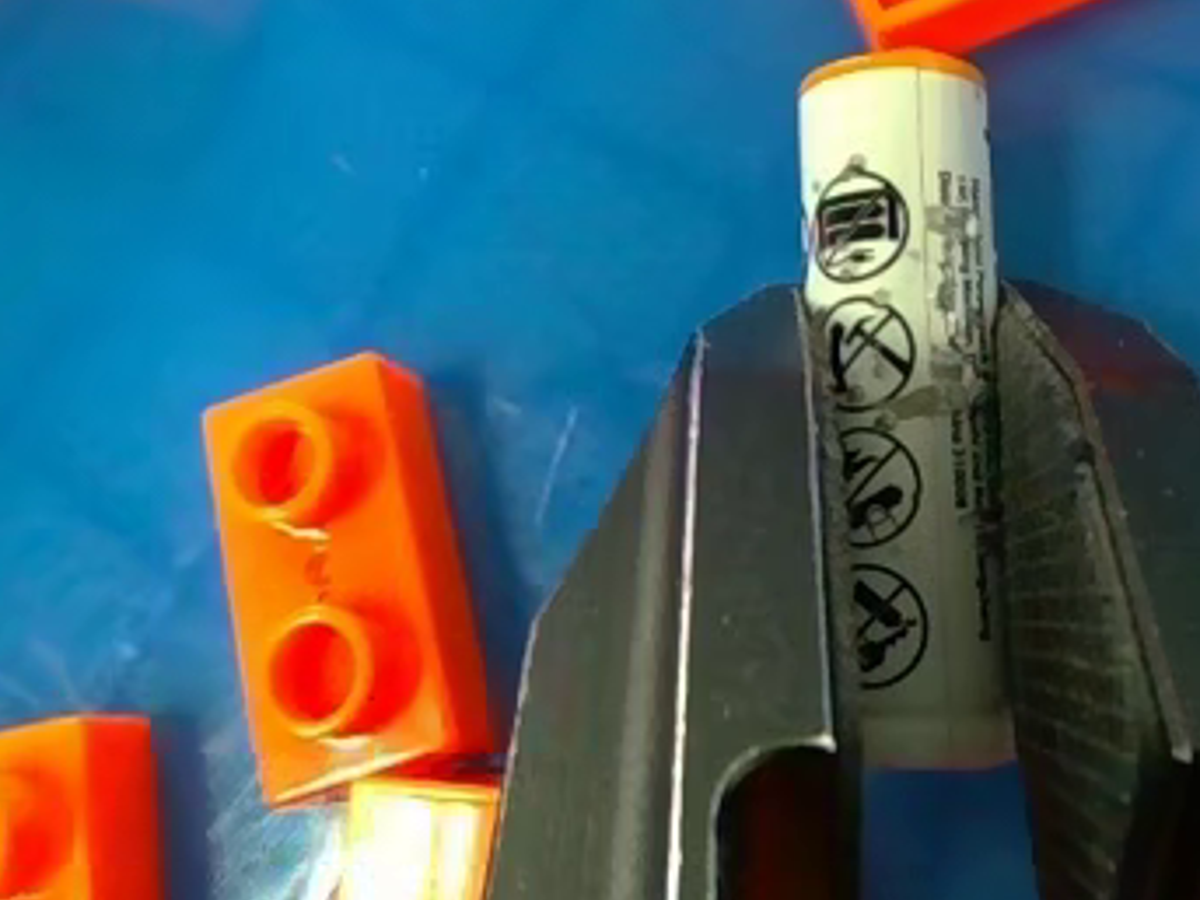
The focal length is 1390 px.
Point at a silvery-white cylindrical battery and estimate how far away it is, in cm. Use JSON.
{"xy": [900, 281], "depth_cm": 9.3}
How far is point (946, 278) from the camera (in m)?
0.093
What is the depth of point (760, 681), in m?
0.061
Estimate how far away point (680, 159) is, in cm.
12.1
